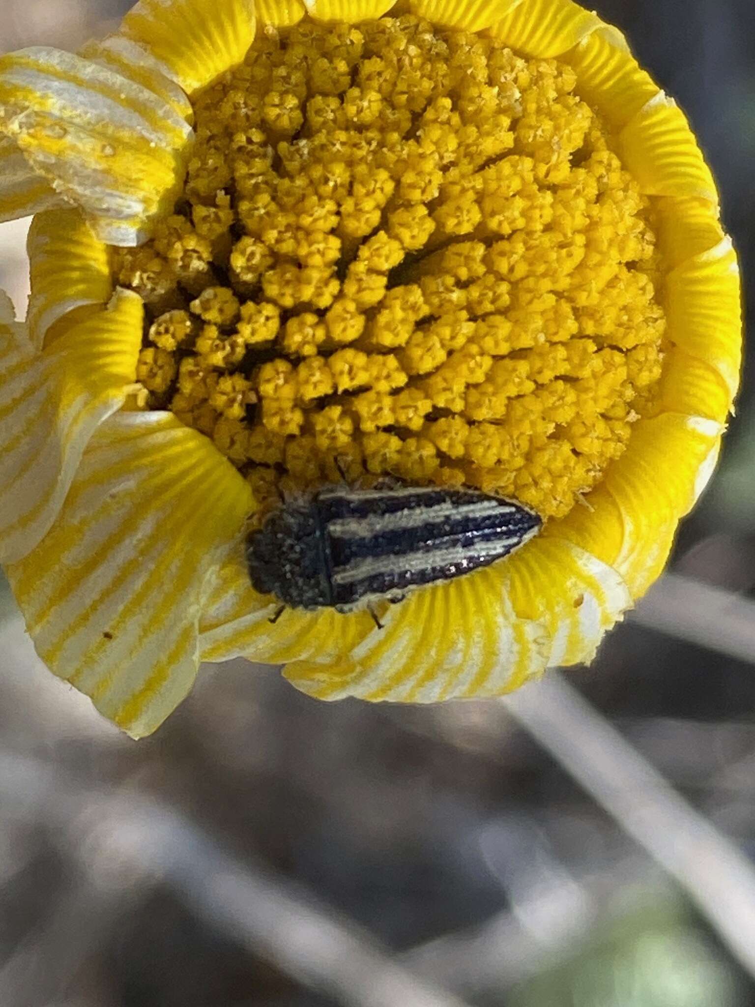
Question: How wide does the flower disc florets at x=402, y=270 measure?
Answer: 1.4cm.

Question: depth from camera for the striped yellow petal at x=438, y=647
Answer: 4.1cm.

